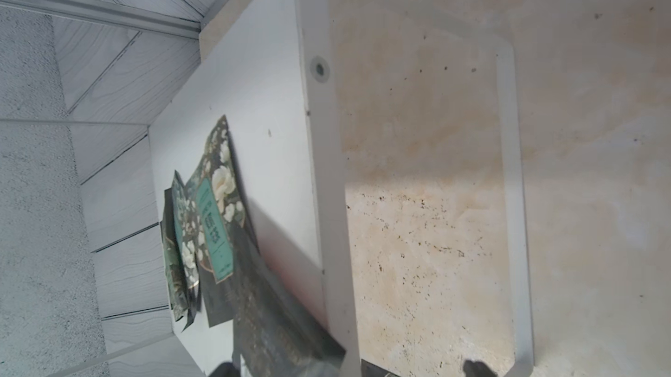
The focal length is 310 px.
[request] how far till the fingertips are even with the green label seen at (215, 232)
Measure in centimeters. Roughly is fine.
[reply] approximately 8 centimeters
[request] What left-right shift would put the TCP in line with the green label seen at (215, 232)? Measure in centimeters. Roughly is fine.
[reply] left 8 centimeters
